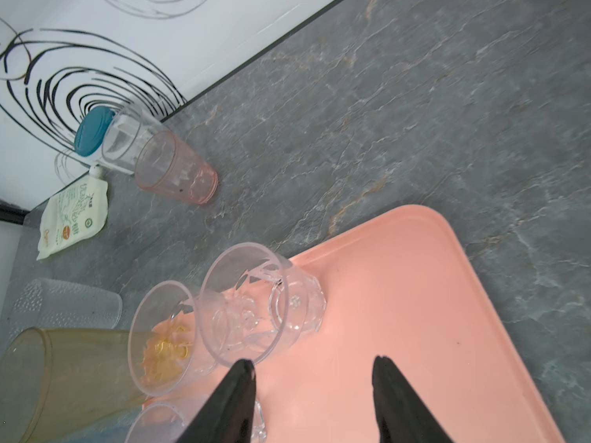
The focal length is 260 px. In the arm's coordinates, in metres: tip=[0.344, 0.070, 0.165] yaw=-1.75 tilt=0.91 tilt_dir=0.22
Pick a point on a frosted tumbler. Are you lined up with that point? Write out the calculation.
Frosted tumbler: pixel (172, 171)
Spot straight below the gripper: (391, 341)
Gap right in the image ~ -0.219 m
Gap up in the image ~ 0.173 m
Image right, in the arm's axes = (cos(yaw), sin(yaw)) = (cos(-1.75), sin(-1.75)) = (-0.178, -0.984)
Image up, in the arm's axes = (-sin(yaw), cos(yaw)) = (0.984, -0.178)
Move = gap right * image right + gap up * image up = -0.219 * (-0.178, -0.984) + 0.173 * (0.984, -0.178) = (0.209, 0.185) m
Goal = tip + move = (0.344, 0.070) + (0.209, 0.185) = (0.553, 0.255) m
Distance to move = sqrt(0.209**2 + 0.185**2) = 0.279 m
Lined up (within 0.02 m)? 0.279 >= 0.02, so no
